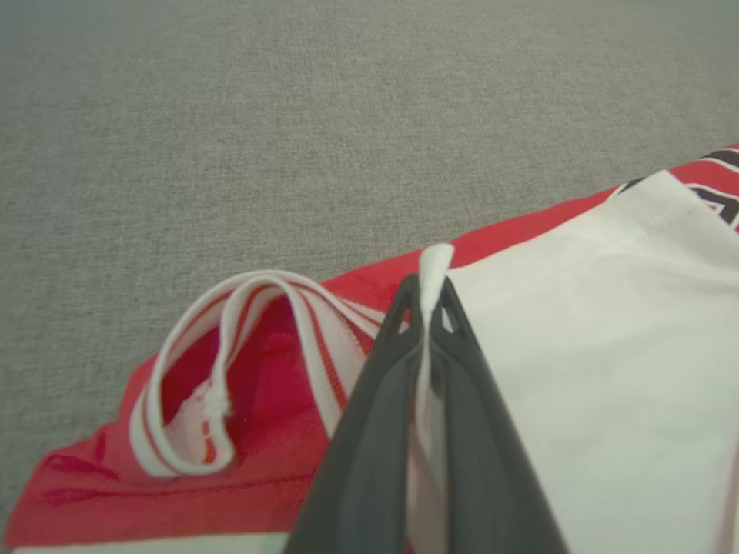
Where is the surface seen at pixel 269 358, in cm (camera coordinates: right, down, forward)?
(-2.8, 2.3, 11.4)

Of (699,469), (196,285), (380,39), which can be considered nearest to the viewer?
(699,469)

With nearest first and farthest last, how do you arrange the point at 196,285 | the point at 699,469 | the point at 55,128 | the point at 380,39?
1. the point at 699,469
2. the point at 196,285
3. the point at 55,128
4. the point at 380,39

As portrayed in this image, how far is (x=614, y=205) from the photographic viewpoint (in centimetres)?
12.4

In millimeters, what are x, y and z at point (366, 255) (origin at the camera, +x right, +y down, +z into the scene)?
(-1, -8, 136)

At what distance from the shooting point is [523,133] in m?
0.168

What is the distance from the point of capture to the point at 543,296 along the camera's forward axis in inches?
4.38

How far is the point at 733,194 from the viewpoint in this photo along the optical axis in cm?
12.3

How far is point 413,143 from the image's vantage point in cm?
16.2

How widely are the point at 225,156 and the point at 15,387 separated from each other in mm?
100

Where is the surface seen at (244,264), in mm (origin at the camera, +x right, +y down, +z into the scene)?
(-42, -4, 133)

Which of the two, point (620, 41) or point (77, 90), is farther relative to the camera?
point (620, 41)

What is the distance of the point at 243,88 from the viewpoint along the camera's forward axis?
0.179 m

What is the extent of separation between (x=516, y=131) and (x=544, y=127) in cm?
1.6

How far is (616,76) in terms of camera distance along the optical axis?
0.647ft

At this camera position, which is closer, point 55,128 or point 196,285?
point 196,285

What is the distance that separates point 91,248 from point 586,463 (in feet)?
0.540

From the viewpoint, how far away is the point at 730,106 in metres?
0.188

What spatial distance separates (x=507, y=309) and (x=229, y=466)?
0.085 m

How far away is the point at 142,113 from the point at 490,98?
0.160 m

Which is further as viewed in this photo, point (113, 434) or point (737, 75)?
point (737, 75)

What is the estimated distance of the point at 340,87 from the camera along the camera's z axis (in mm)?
181

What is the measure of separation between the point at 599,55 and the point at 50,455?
30.2 cm
